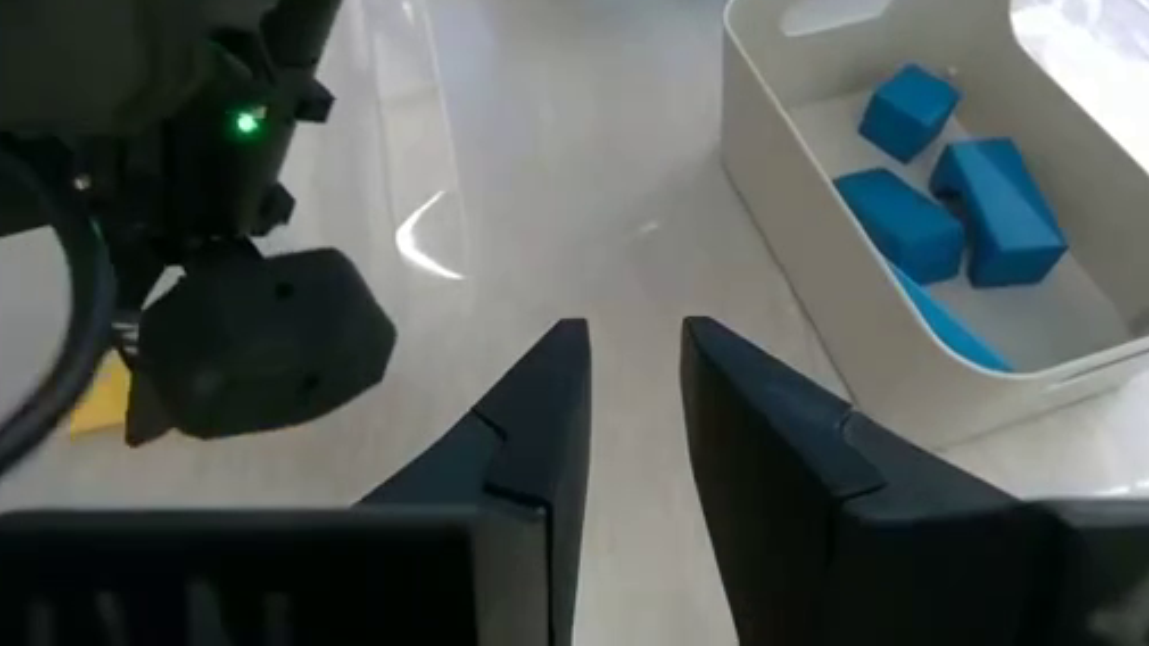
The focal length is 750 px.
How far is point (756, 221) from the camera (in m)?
0.335
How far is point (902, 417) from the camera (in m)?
0.262
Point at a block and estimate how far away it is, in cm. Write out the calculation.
Position in the image: (915, 233)
Edge pixels: (838, 177), (959, 266)
Size in the image = √((959 − 838)² + (266 − 177)²) = 150 px
Physical size ≈ 6.4 cm
Depth = focal length × physical size / size in the image = 750 × 6.4 / 150 = 32.0 cm
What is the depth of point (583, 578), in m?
0.250
